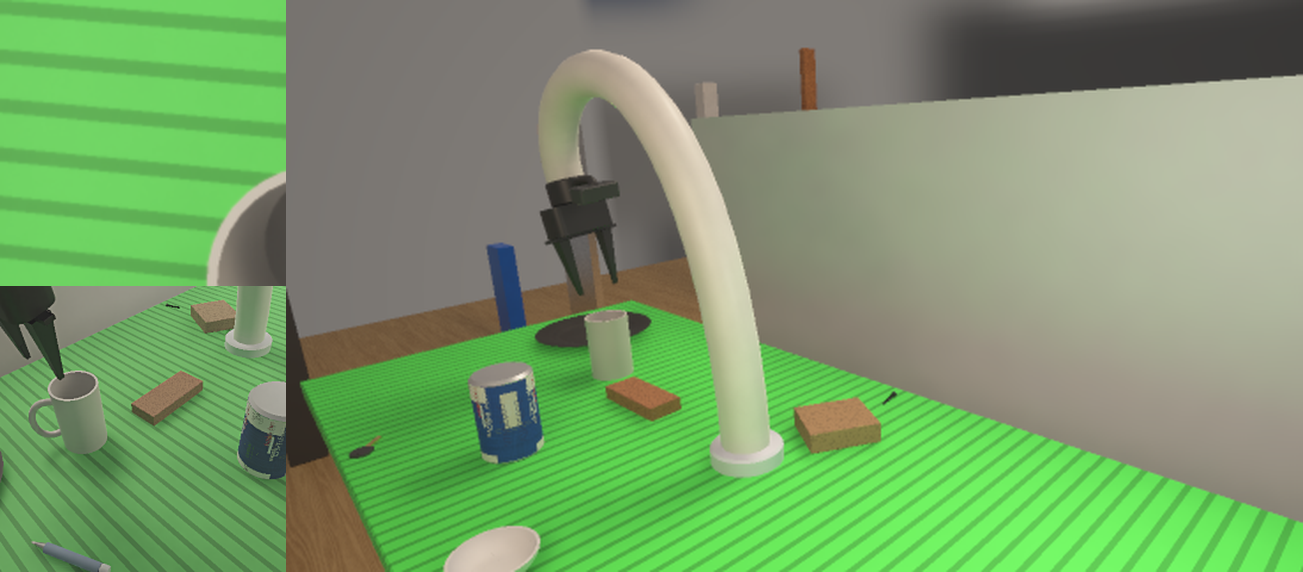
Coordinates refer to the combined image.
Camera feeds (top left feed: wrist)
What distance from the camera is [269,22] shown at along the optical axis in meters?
0.290

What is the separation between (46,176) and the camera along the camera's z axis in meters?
0.320

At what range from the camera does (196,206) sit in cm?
29.8

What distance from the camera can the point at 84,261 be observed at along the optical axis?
0.314 metres

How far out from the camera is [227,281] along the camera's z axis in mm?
206
